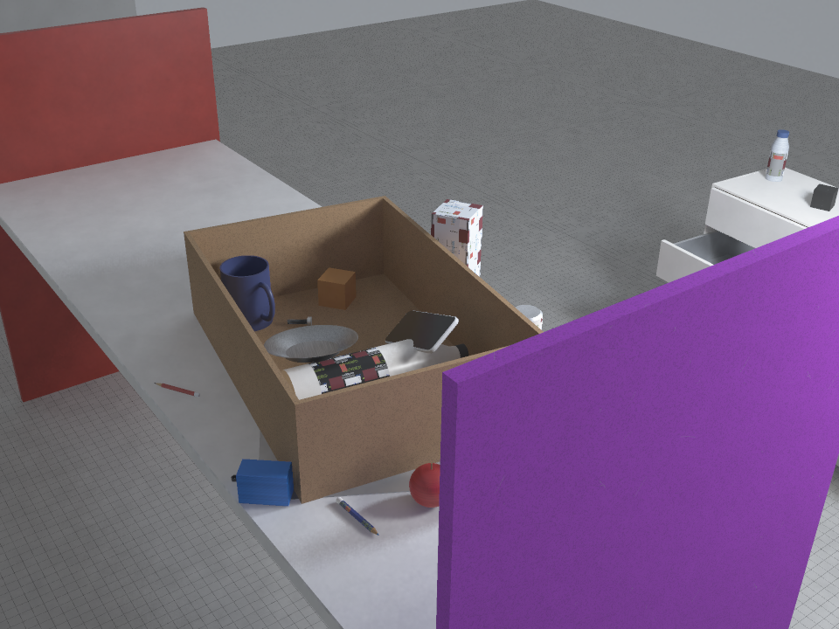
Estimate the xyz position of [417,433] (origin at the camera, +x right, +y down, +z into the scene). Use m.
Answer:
(-0.003, 0.173, 1.378)

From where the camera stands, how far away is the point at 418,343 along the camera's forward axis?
1.535 m

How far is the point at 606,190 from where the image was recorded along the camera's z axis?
13.189 feet

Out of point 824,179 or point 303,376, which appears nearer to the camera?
point 303,376

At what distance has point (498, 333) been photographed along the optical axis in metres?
1.541

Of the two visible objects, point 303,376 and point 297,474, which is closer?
point 297,474

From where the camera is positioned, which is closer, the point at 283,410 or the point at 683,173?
the point at 283,410

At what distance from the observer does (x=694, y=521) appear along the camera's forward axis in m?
1.100

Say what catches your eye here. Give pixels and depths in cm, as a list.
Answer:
- block (265, 482): 131.6 cm
- pencil (178, 390): 157.5 cm

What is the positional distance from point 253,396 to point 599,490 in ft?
2.277

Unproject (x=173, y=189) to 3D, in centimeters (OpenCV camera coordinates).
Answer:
(-60.5, -30.8, 233.9)

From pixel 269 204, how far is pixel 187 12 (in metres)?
0.608

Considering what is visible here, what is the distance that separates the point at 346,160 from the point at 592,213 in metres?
1.170

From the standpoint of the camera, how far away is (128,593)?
2031mm

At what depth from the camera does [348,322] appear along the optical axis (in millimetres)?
1776

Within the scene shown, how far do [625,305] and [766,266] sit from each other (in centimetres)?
19.3

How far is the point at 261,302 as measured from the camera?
1727mm

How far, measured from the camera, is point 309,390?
1455 millimetres
